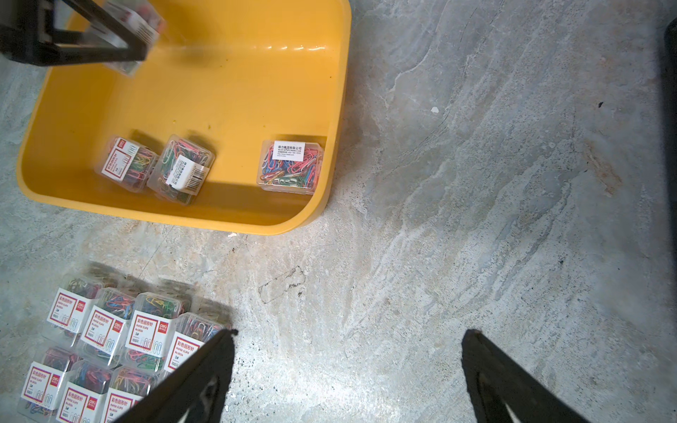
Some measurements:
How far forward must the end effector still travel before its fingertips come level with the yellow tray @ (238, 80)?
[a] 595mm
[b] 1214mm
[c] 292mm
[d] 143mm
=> c
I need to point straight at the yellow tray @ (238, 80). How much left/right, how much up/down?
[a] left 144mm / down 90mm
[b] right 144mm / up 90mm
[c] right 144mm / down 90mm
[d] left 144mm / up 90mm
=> d
